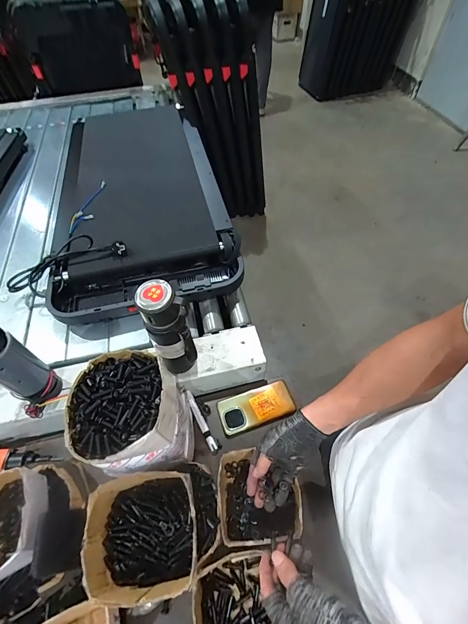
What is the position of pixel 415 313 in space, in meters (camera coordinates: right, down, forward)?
(1.009, 0.006, 1.690)

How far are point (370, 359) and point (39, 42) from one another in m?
1.775

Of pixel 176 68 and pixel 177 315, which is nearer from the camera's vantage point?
pixel 177 315

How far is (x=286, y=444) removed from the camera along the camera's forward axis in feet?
1.580

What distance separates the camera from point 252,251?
2.041 meters

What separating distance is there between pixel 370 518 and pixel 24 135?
1.597 meters

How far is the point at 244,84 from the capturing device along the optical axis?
1333 mm

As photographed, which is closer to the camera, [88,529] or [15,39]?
[88,529]

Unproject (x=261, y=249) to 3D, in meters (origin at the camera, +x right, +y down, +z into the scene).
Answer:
(0.189, -0.425, 2.083)

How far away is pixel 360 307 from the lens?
1699 millimetres

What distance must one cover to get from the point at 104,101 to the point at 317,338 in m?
1.554

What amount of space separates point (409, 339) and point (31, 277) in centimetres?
81.6

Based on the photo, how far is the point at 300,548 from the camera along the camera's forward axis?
1.423ft

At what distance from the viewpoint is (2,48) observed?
1.495 m

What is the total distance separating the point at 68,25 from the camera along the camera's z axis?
1.283m

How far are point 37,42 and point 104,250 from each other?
1.207 meters

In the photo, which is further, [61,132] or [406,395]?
[61,132]

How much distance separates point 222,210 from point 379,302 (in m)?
1.211

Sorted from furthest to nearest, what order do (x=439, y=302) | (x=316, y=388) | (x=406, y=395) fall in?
(x=439, y=302), (x=316, y=388), (x=406, y=395)

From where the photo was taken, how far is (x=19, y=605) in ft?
1.531

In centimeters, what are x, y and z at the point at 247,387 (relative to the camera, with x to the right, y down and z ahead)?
(3.1, 17.7, 71.0)

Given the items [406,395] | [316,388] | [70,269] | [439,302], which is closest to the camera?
[406,395]

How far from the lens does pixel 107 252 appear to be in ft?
2.501
